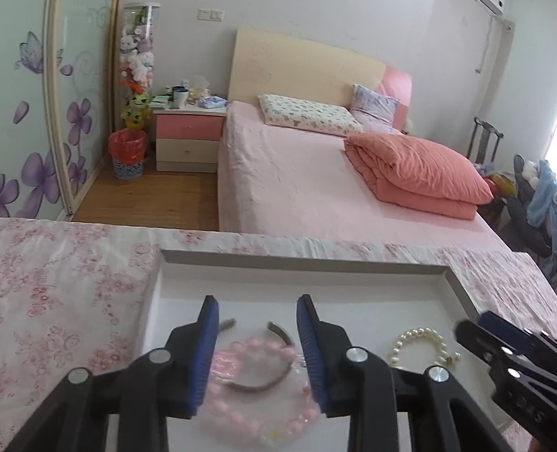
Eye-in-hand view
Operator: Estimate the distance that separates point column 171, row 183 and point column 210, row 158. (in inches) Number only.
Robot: 12.3
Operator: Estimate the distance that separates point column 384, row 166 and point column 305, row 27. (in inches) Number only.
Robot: 51.9
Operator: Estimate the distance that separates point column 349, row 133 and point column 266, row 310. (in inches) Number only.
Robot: 65.7
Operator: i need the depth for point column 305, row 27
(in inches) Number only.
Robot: 65.2
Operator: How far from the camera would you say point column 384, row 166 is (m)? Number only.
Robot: 1.142
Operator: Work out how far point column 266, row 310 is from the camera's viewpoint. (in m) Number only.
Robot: 0.235
